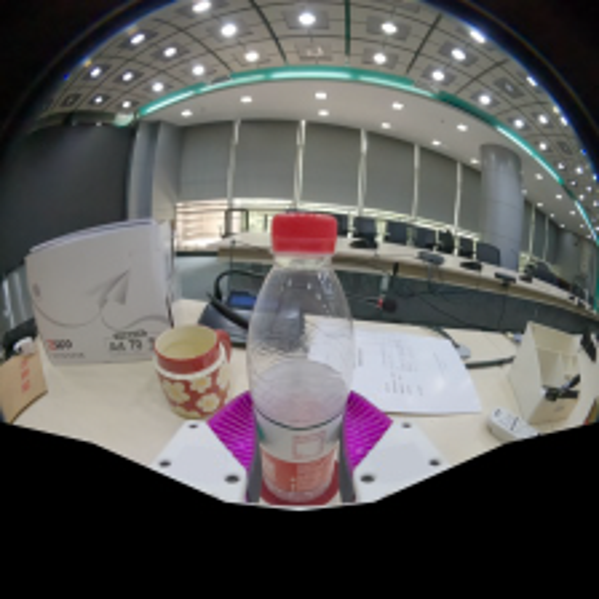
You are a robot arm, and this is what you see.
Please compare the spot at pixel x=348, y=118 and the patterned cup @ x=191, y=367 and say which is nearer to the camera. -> The patterned cup @ x=191, y=367 is the nearer one.
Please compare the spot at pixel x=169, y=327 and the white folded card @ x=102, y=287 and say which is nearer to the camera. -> The white folded card @ x=102, y=287 is the nearer one.
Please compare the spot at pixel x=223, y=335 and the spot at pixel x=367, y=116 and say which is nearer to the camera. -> The spot at pixel x=223, y=335 is the nearer one.
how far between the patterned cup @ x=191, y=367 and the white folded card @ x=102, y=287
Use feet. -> ~0.6 feet
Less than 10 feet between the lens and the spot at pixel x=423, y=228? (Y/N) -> N
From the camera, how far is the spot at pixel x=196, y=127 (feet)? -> Around 12.1 feet.
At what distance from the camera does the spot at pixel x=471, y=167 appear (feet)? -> Its depth is about 13.0 feet.
